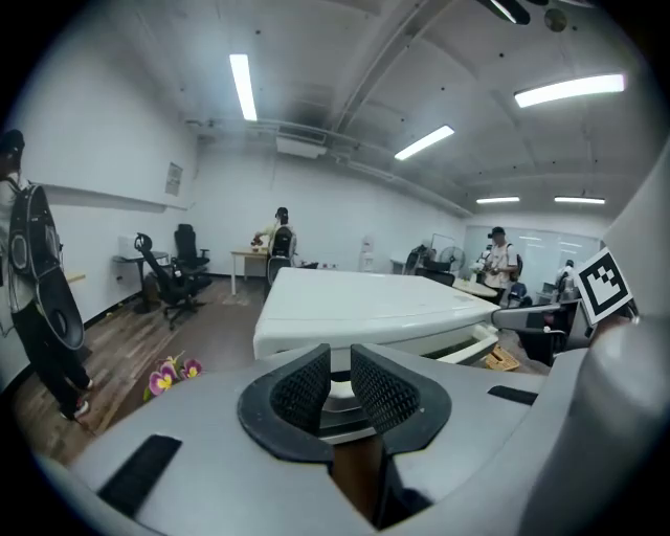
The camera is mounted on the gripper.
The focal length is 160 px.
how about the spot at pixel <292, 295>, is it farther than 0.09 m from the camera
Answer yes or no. Yes.
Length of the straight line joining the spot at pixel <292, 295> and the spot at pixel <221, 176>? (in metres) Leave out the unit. 4.00
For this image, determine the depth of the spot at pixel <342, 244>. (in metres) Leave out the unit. 3.73
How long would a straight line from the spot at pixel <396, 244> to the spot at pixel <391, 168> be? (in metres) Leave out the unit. 1.95
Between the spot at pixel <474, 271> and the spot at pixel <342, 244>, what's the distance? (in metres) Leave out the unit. 2.70
